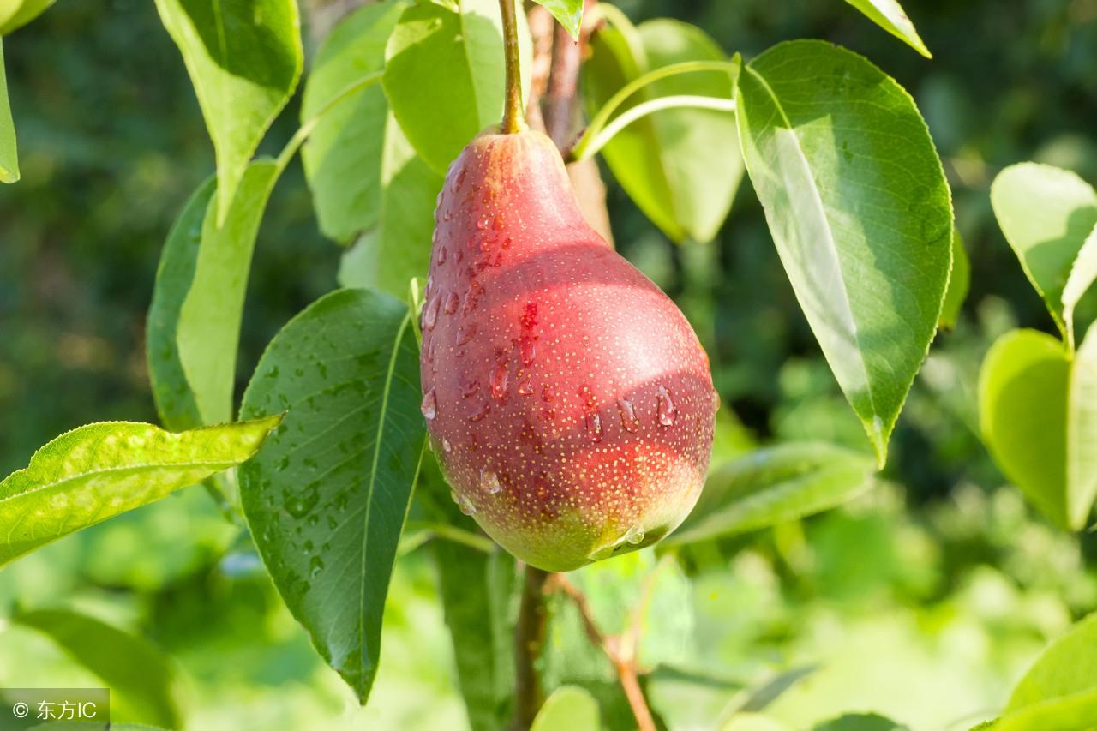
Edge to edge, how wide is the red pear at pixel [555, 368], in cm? It's about 5.7 cm across.
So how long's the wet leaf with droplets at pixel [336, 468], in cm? Maybe 9.0 cm.
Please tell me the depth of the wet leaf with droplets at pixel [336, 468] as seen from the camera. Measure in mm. It's 393 mm away.
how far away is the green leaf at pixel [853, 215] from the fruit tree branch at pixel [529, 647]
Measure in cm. I get 15.9 cm.
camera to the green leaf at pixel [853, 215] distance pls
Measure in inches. Maybe 14.9 in.
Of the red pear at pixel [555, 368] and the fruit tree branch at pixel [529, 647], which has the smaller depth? The red pear is closer to the camera.
